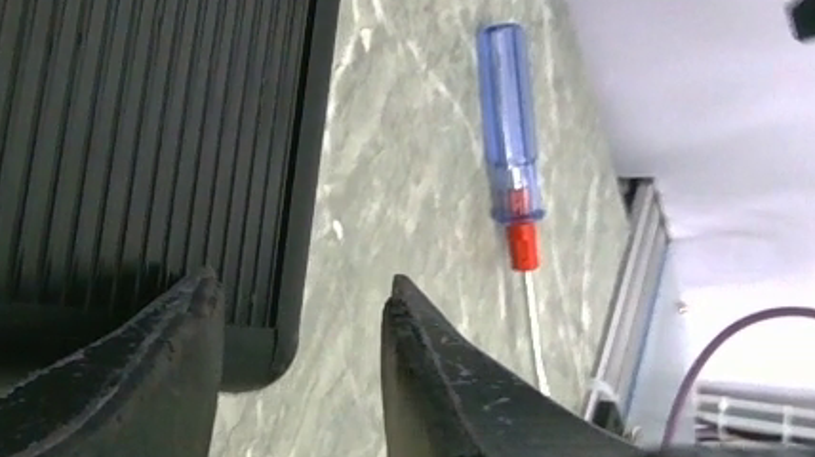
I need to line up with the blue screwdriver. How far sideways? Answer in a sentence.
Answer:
I need to move sideways to line up with the blue screwdriver, and the move is 0.086 m to the right.
